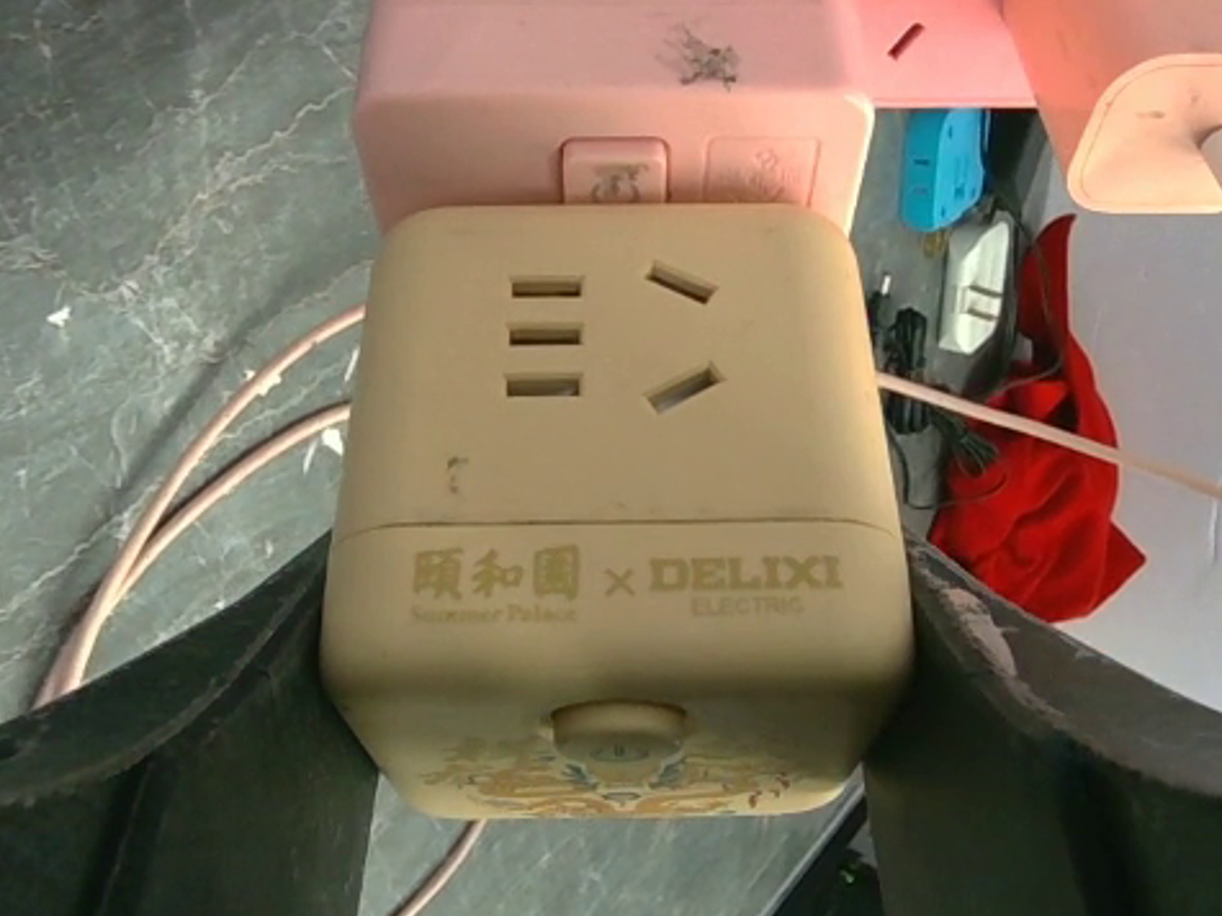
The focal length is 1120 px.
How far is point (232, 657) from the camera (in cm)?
9.2
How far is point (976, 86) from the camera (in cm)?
18.7
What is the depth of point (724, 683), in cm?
9.9
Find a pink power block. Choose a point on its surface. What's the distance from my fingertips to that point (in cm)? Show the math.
Where the fingertips would meet: pixel (620, 523), depth ≈ 14.9 cm
Pink power block: pixel (613, 27), depth ≈ 12.4 cm
Ahead = object depth - fingertip depth = 12.4 - 14.9 = -2.5 cm
Right of the fingertips ≈ -0.1 cm
Down from the fingertips ≈ -5.8 cm
Straight-line distance = √(ahead² + right² + down²) = √((-2.5)² + (-0.1)² + (-5.8)²) = 6.3 cm
